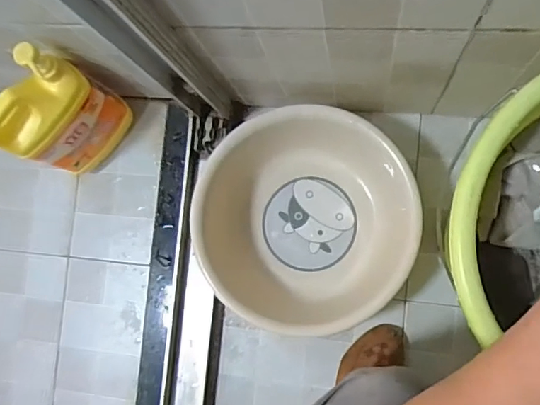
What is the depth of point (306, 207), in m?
0.67
